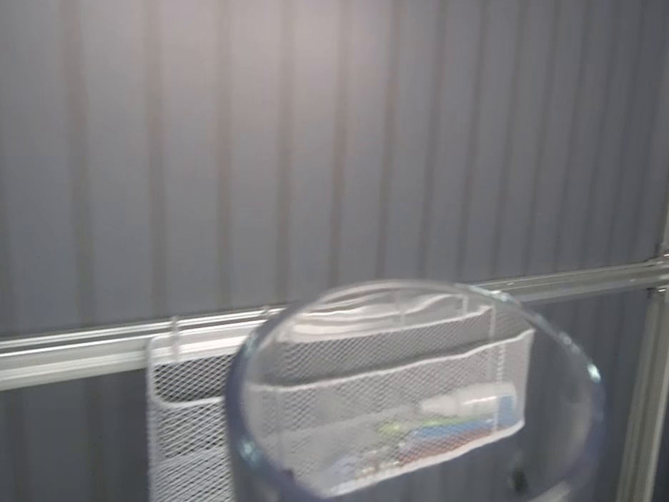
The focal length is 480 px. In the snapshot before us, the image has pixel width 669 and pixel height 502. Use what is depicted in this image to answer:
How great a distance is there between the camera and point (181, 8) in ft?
1.39

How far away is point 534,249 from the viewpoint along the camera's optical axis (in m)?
0.64

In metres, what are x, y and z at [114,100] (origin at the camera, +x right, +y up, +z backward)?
(-0.181, 0.119, -0.426)

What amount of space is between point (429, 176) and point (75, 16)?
35.9cm

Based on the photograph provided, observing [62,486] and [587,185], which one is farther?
[587,185]

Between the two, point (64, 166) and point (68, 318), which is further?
point (68, 318)

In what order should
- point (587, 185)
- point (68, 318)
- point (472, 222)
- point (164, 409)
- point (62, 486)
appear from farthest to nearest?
point (587, 185), point (472, 222), point (62, 486), point (68, 318), point (164, 409)

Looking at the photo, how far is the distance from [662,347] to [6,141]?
91.8cm

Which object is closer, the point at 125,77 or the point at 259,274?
the point at 125,77

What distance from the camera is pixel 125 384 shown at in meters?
0.49

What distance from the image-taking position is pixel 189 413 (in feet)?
1.27

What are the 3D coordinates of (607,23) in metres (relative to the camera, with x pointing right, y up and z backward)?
(0.373, 0.290, -0.592)

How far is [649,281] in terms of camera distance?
71.7 cm

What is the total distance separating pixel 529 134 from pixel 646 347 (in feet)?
1.50

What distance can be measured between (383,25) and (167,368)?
0.37 m

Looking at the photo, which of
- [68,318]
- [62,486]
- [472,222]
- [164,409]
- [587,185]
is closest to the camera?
[164,409]

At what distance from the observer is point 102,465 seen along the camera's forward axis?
1.640 feet

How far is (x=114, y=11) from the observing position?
410 mm

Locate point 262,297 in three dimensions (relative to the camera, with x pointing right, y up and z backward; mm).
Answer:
(-70, -44, -515)

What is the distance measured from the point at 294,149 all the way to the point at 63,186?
196 mm

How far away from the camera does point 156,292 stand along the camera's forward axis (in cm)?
47.8

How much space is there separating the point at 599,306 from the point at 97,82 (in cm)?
70.9

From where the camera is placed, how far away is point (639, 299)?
74.7 cm
